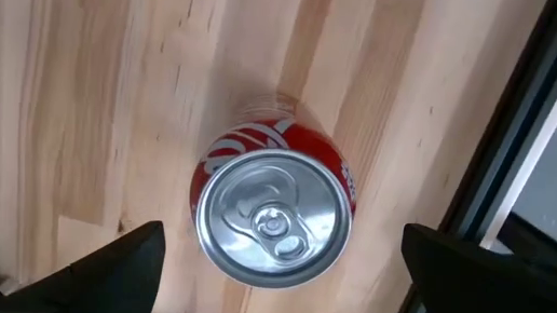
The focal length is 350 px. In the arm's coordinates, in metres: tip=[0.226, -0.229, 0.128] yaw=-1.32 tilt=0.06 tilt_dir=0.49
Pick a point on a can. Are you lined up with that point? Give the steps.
Can: pixel (272, 188)
Spot straight below the gripper: (290, 220)
Gap right in the picture: about -0.006 m
Gap up in the picture: about 0.011 m
Picture right, in the arm's axes = (cos(yaw), sin(yaw)) = (cos(-1.32), sin(-1.32)) = (0.248, -0.969)
Picture up, in the arm's axes = (-sin(yaw), cos(yaw)) = (0.969, 0.248)
Move = gap right * picture right + gap up * picture up = -0.006 * (0.248, -0.969) + 0.011 * (0.969, 0.248) = (0.009, 0.009) m
Goal = tip + move = (0.226, -0.229) + (0.009, 0.009) = (0.235, -0.220) m
Distance to move = sqrt(0.009^2 + 0.009^2) = 0.013 m
Lined up (within 0.02 m)? 0.013 < 0.02, so yes
